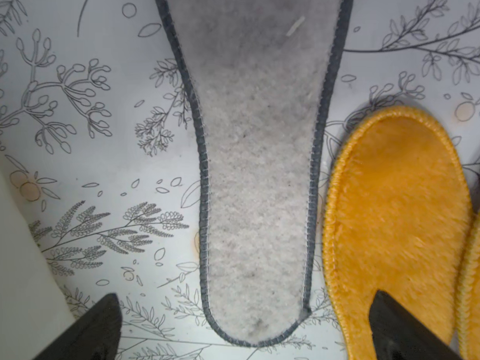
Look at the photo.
The straight-line distance between the gripper tips and the adjacent orange insole at [398, 215] is 9cm.
